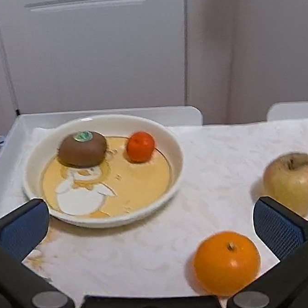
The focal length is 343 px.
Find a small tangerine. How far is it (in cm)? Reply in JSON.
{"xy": [140, 148], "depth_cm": 42.1}
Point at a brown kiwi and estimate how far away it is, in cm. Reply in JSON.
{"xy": [81, 150], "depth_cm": 41.2}
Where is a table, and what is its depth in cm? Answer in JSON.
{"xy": [229, 136], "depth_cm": 48.0}
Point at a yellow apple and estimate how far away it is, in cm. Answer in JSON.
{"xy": [293, 183], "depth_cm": 32.3}
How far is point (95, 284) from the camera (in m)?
0.294
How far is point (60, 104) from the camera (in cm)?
145.1
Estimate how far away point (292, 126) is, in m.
0.493
